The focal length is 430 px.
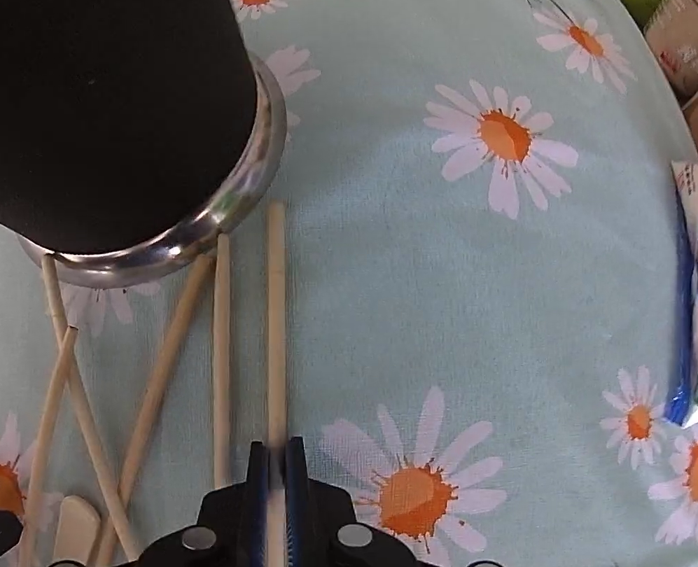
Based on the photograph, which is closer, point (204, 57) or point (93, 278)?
point (204, 57)

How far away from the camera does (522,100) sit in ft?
0.51

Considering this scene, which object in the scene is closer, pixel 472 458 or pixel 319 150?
pixel 472 458

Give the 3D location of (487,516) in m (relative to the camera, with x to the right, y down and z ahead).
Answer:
(0.047, 0.071, 0.118)

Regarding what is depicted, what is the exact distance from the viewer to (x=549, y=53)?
16.6 cm

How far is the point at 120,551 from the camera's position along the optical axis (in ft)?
0.36

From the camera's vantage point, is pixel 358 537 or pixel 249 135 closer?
pixel 358 537

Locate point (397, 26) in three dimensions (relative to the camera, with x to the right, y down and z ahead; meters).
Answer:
(0.026, -0.114, 0.165)

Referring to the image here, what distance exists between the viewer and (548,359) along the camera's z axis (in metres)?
0.13

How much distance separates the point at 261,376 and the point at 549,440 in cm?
9.7

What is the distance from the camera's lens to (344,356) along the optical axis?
0.423 feet

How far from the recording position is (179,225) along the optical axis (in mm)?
128

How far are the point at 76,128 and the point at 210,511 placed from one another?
3.45 inches

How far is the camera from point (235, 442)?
12.1 cm

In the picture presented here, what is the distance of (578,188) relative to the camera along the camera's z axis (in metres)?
0.15

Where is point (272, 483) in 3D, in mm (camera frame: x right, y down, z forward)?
(-21, 58, 114)

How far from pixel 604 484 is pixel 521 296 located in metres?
0.07

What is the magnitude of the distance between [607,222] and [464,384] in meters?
0.09

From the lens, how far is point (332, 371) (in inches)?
5.03

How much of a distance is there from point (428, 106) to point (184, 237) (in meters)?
0.10

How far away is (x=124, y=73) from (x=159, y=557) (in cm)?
9.4
